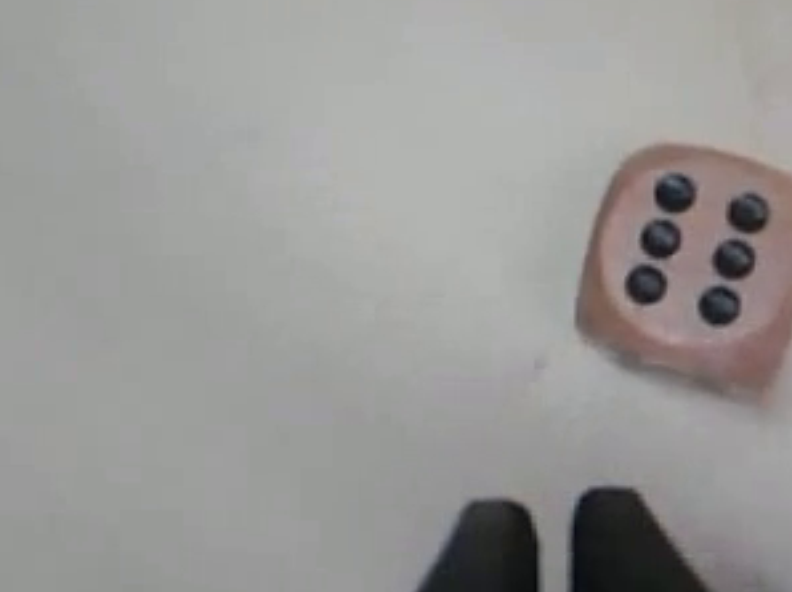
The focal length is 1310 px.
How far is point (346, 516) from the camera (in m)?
0.20
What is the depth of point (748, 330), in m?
0.17
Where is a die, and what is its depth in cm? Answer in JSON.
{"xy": [705, 240], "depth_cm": 17.1}
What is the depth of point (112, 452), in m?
0.21
